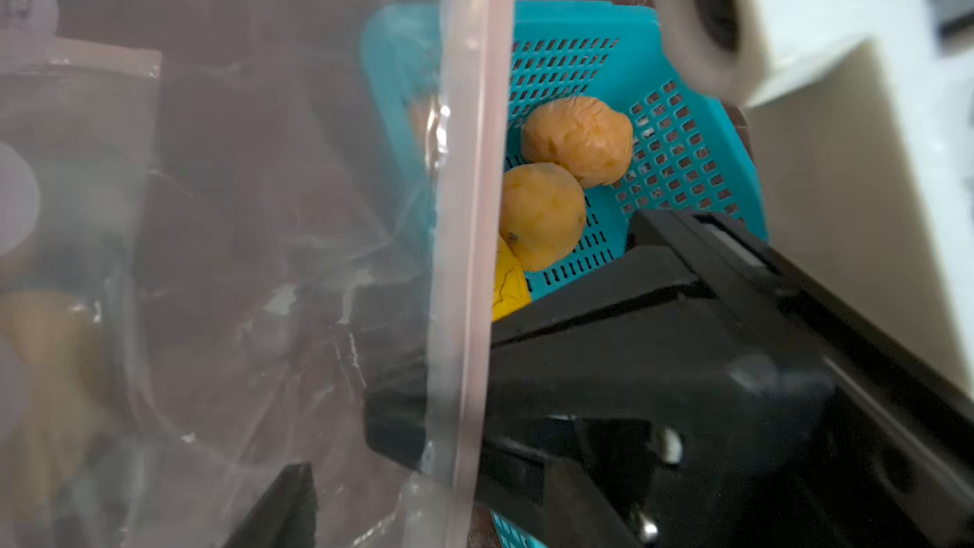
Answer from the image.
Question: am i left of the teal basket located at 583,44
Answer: yes

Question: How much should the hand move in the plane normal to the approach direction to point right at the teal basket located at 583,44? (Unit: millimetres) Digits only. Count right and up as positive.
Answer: 109, 44

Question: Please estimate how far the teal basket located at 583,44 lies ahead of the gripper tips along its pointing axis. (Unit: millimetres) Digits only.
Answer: 286

